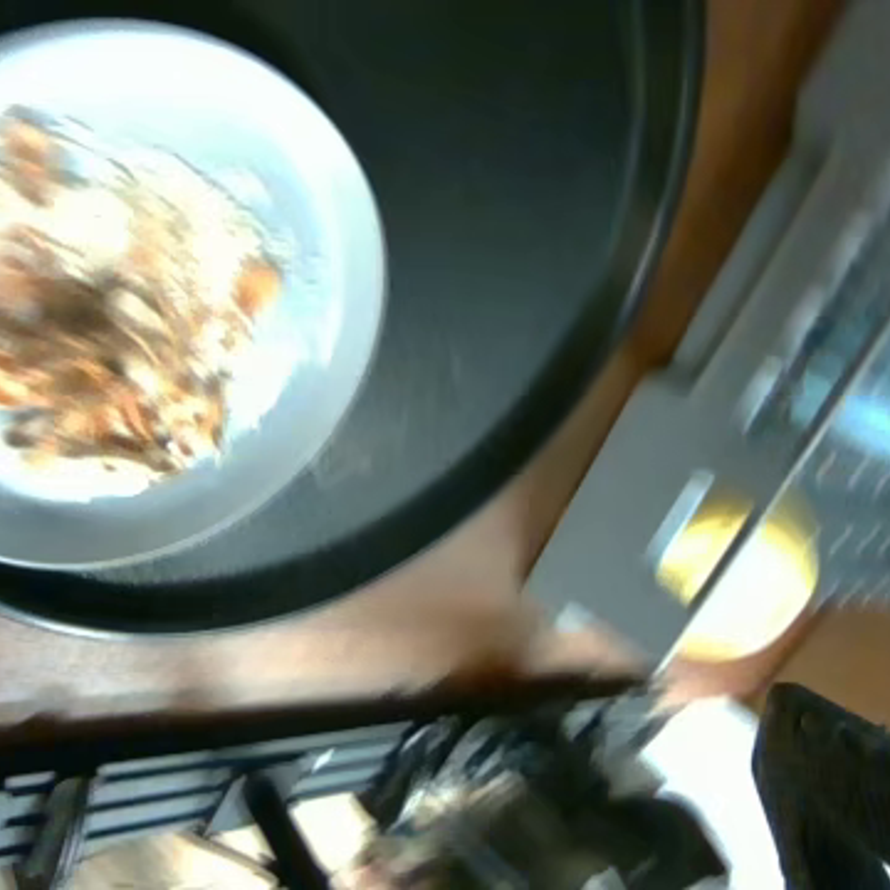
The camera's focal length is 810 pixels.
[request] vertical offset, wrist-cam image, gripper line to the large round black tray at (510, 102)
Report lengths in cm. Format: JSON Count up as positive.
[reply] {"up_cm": 5.5}
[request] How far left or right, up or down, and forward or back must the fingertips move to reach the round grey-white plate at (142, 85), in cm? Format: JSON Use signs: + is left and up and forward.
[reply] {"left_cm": 6.7, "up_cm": 6.4, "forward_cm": 18.6}
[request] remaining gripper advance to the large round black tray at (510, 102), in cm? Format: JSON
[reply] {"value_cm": 27.5}
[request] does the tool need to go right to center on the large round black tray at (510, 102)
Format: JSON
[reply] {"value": true}
